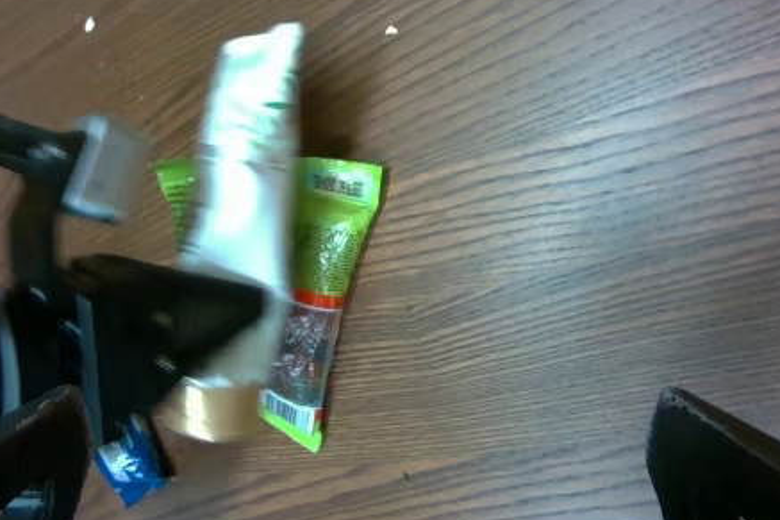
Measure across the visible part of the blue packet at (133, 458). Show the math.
Real size: about 4.4 cm
Opposite edges: (105, 478), (154, 445)
Size in pixels = sqrt((154 - 105)^2 + (478 - 445)^2) = 59 px
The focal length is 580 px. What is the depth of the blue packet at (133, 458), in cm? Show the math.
Depth = focal length * real size / size in pixels = 580 * 4.4 / 59 = 43.3 cm
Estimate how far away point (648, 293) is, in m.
0.29
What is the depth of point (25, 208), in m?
0.23
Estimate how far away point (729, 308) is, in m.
0.27
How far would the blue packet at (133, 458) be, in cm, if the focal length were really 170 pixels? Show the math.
Depth = focal length * real size / size in pixels = 170 * 4.4 / 59 = 12.7 cm
